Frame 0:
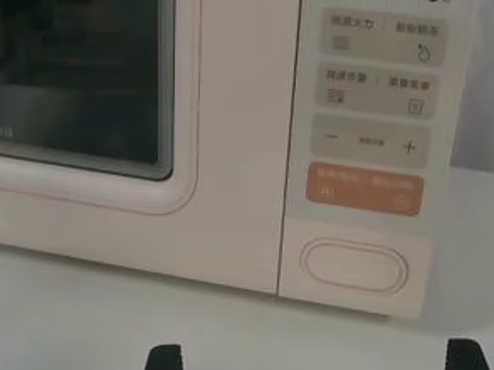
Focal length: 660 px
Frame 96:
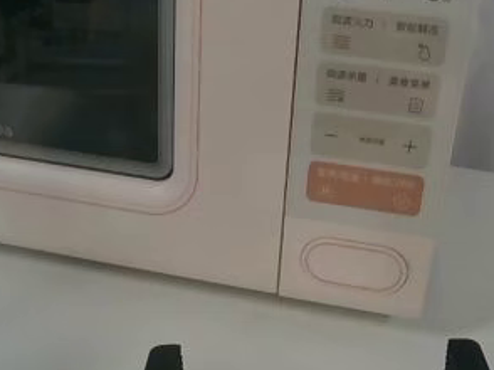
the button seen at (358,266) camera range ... 14 in
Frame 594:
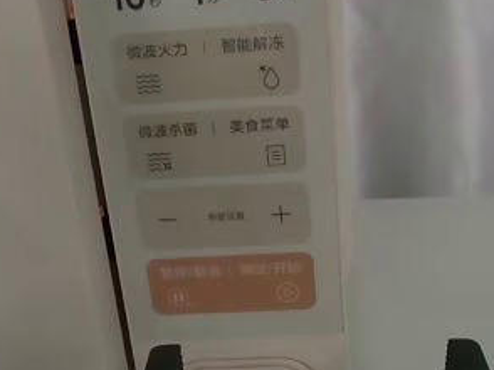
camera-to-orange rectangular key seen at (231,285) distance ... 9 in
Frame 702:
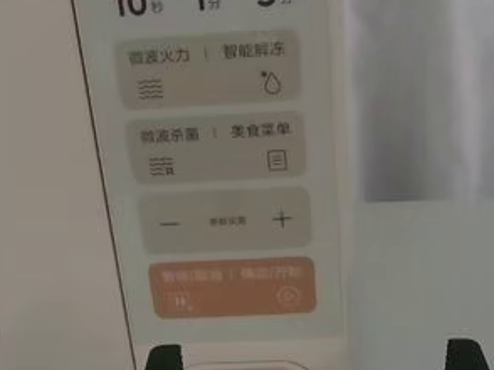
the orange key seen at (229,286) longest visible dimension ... 2 in
